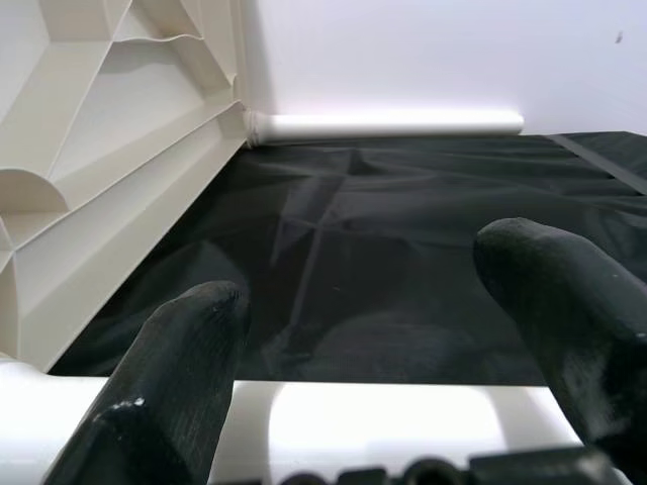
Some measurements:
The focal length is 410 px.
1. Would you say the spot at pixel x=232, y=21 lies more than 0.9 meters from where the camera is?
no
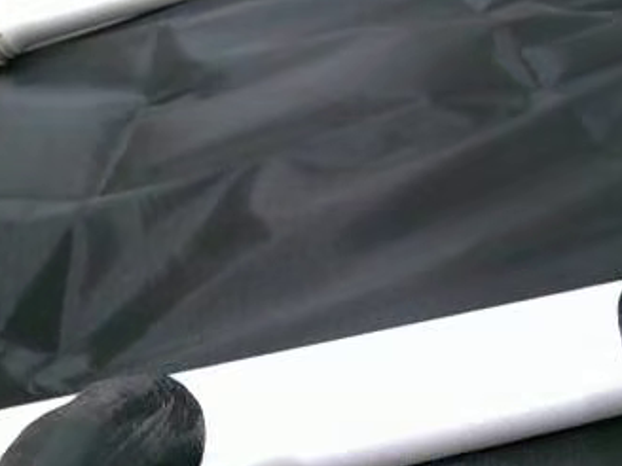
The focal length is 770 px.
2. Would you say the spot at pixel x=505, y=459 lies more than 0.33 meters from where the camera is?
no
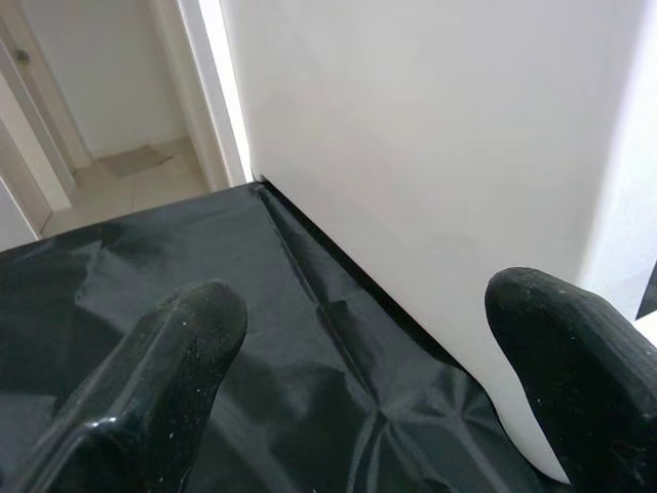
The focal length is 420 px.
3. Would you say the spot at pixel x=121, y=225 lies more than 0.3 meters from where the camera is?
yes
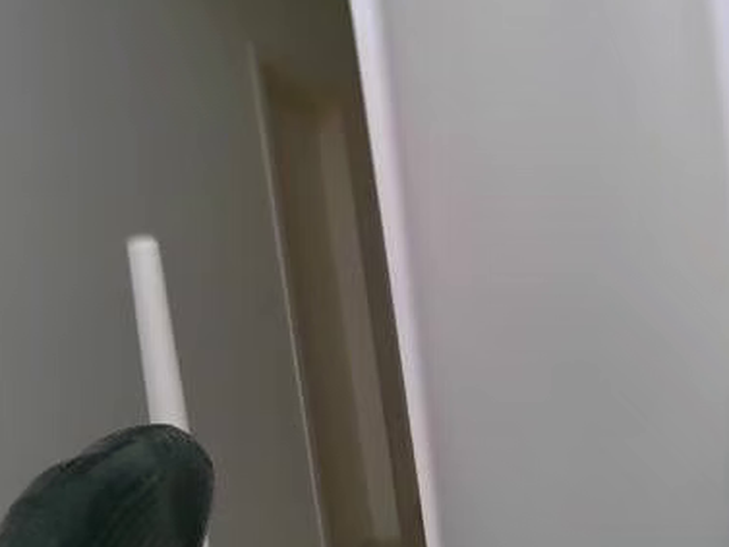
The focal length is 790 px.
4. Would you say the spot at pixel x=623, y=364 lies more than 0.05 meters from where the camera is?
yes
